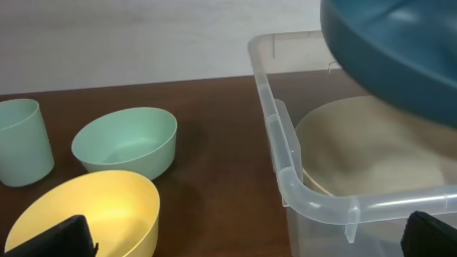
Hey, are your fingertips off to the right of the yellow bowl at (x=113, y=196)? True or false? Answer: True.
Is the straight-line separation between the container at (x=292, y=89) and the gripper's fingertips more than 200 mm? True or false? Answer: True.
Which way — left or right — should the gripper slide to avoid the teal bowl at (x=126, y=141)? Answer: Right.
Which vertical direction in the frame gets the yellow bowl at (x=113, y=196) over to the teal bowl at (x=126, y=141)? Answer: Up.
